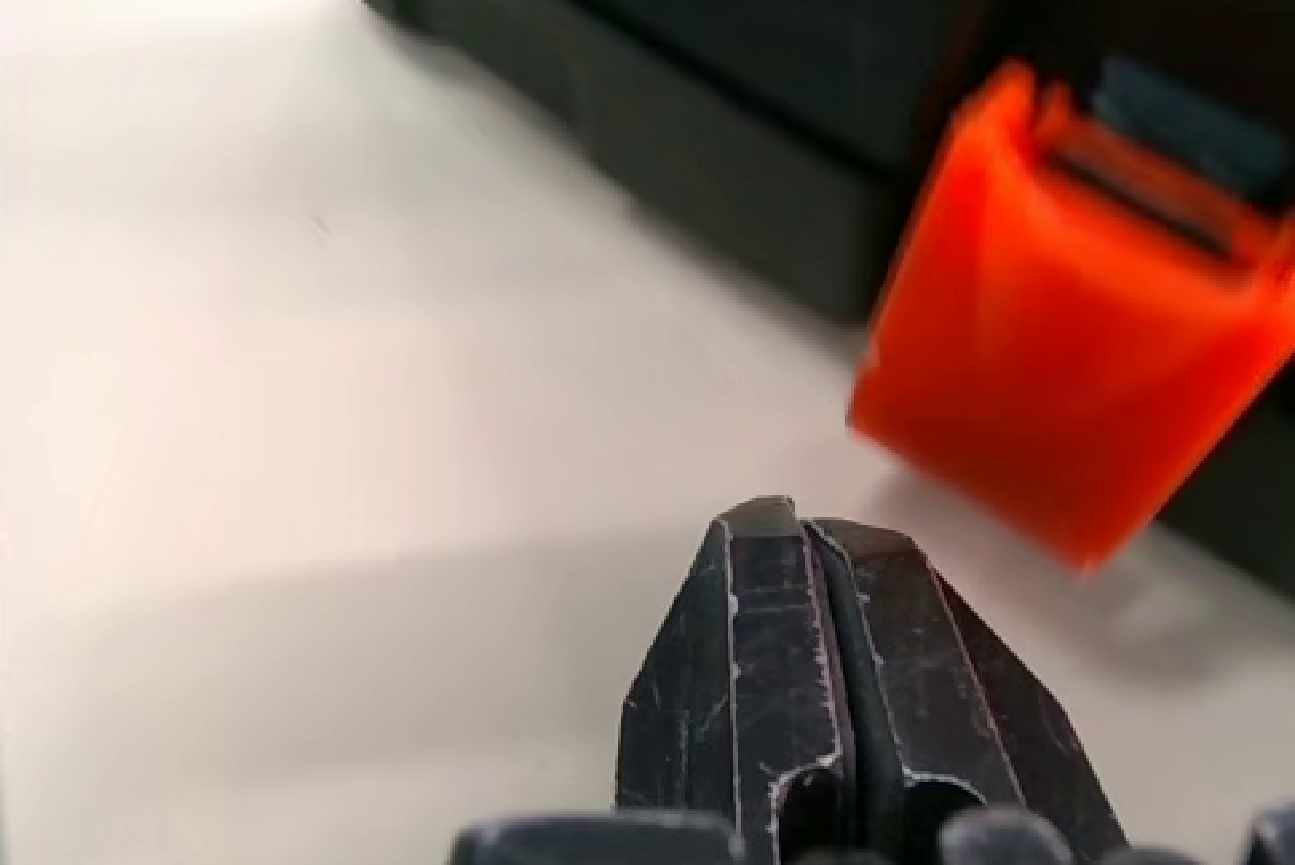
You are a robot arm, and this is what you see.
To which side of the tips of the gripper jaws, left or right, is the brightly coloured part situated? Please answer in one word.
Right
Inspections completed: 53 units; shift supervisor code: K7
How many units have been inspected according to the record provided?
According to the record, 53 units have been inspected.
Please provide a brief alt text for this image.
Black gripper near an orange latch-like part
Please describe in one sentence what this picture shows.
The picture shows a pair of scuffed black gripper jaws above a pale surface, near a dark object with a bright orange, latch-like part attached to it.
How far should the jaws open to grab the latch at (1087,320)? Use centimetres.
2.9
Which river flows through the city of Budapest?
The Danube flows through Budapest.
